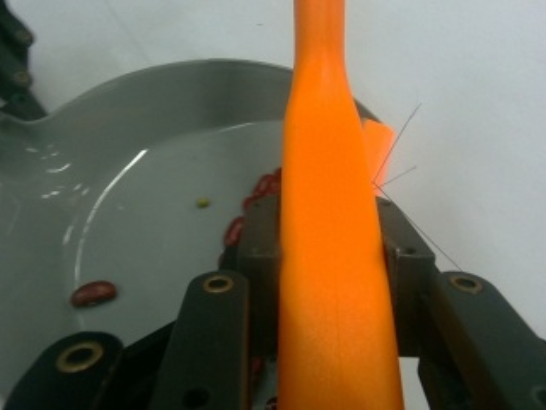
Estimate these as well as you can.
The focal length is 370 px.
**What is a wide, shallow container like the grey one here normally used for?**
Holding loose items

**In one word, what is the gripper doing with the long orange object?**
Holding

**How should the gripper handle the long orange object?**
Keep a firm, steady grip on it so it doesn't slip or twist.

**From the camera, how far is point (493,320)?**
Looks like 59 mm.

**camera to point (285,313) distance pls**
About 76 mm.

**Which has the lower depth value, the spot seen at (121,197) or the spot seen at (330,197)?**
The spot seen at (330,197).

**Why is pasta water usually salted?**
To season the pasta

